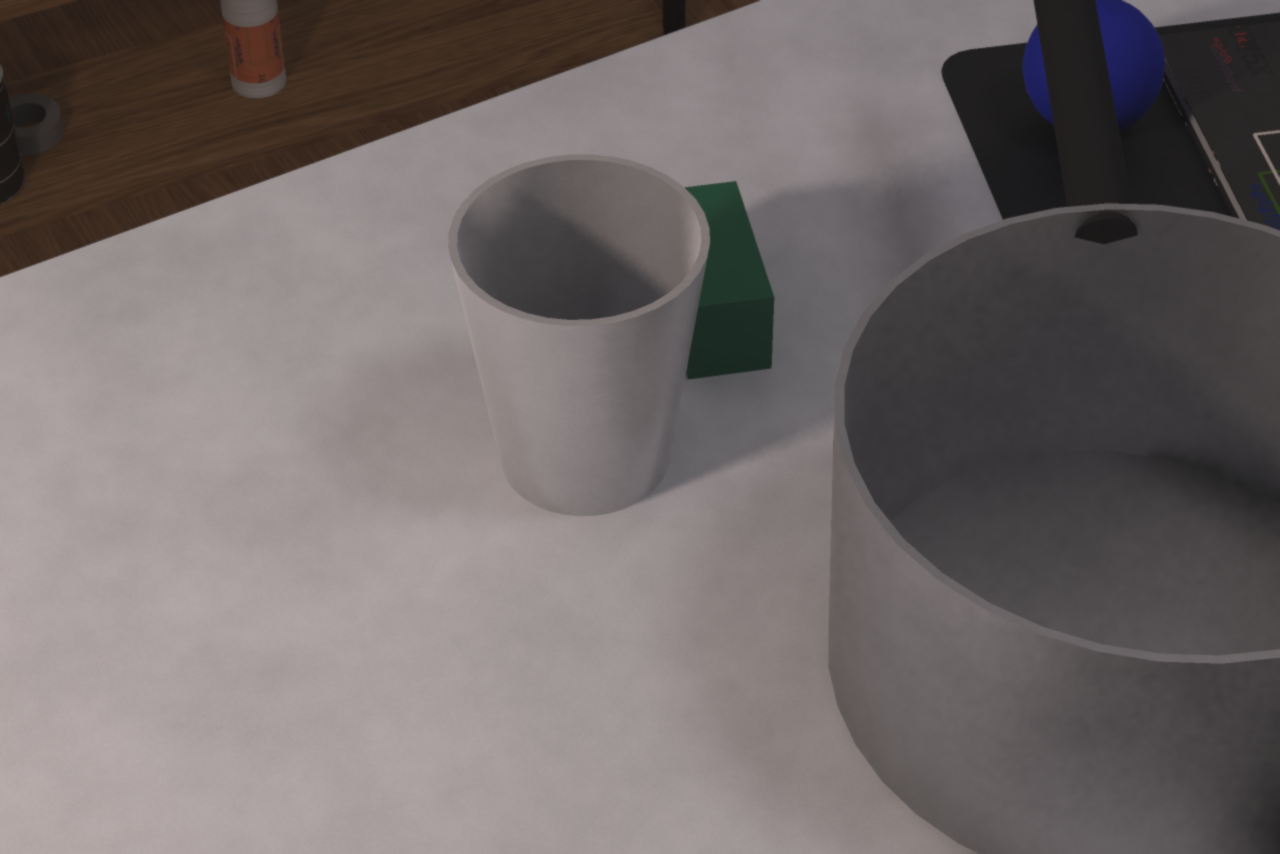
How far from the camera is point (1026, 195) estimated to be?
1093mm

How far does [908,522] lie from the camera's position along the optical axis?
3.152 feet

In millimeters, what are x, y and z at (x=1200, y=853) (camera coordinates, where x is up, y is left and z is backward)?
(-131, -172, -838)

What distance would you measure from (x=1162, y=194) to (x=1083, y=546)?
20.2 cm

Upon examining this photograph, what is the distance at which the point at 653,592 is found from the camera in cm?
94.5

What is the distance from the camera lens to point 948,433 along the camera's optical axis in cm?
95.8

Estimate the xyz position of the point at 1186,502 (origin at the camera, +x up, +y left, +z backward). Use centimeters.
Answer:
(-2.7, -19.3, -96.7)

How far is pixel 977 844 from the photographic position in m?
0.862

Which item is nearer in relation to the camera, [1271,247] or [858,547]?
[858,547]

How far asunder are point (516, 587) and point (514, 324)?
10.3 centimetres

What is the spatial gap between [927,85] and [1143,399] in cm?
23.0

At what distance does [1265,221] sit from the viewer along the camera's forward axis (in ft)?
3.492

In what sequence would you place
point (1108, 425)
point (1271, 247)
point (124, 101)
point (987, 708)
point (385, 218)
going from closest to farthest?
point (987, 708) < point (1271, 247) < point (1108, 425) < point (385, 218) < point (124, 101)

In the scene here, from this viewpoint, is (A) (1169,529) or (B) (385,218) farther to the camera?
(B) (385,218)

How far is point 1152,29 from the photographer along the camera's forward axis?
1.092 metres

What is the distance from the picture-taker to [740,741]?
0.898 metres

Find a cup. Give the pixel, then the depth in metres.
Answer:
[581,377], 0.909 metres

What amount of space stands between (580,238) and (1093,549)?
21.0cm
